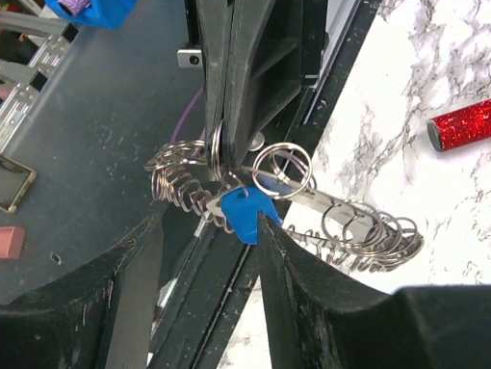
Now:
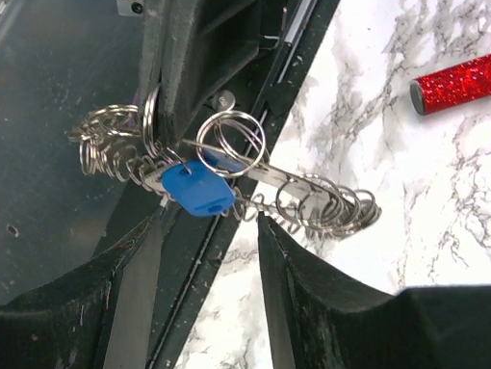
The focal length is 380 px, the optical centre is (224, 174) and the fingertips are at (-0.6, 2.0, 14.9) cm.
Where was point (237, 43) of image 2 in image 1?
[281, 83]
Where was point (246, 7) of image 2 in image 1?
[289, 53]
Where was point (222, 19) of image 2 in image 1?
[270, 64]
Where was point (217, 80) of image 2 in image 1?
[267, 115]
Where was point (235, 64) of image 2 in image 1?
[281, 101]
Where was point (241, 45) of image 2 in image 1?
[285, 85]
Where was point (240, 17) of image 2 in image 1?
[283, 62]
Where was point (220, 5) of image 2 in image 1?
[266, 52]
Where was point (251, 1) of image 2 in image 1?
[293, 47]
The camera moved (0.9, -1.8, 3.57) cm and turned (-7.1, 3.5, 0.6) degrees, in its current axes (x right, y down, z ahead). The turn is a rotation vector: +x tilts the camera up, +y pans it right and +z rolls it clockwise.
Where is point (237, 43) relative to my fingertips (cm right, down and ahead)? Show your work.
Same point in image 1: (281, 83)
Lens distortion: too large to triangulate
Depth ≈ 16.2 cm
Right of the camera = (x − centre x) × depth / focal length = (237 − 224) × 16.2 / 380 = 0.6 cm
Down from the camera = (y − centre y) × depth / focal length = (43 − 174) × 16.2 / 380 = -5.6 cm
From the fingertips = (right, down, depth) − fingertips = (0.6, -5.6, 16.2) − (-0.6, 2.0, 14.9) = (1.2, -7.6, 1.3) cm
Is that point where the fingertips would close? no
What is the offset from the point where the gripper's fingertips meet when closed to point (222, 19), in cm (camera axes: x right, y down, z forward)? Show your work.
Same point in image 1: (270, 64)
Lens distortion: too large to triangulate
Depth ≈ 13.6 cm
Right of the camera = (x − centre x) × depth / focal length = (222 − 224) × 13.6 / 380 = -0.1 cm
Down from the camera = (y − centre y) × depth / focal length = (19 − 174) × 13.6 / 380 = -5.5 cm
From the fingertips = (right, down, depth) − fingertips = (-0.1, -5.5, 13.6) − (-0.6, 2.0, 14.9) = (0.5, -7.5, -1.3) cm
Is that point where the fingertips would close? no
